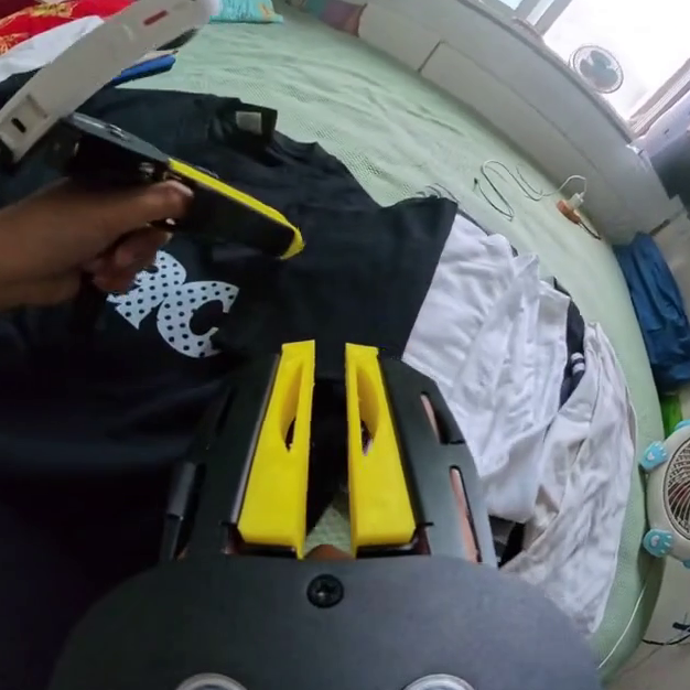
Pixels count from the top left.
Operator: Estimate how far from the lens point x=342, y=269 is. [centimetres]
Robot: roughly 23.4 cm
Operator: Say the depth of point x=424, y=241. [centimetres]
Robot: roughly 26.7 cm
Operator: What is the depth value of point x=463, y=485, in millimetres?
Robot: roughly 68 mm
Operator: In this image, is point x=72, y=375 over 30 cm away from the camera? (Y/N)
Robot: N
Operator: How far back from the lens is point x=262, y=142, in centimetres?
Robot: roughly 32.3 cm
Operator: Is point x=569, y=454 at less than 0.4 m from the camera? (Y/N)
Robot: Y
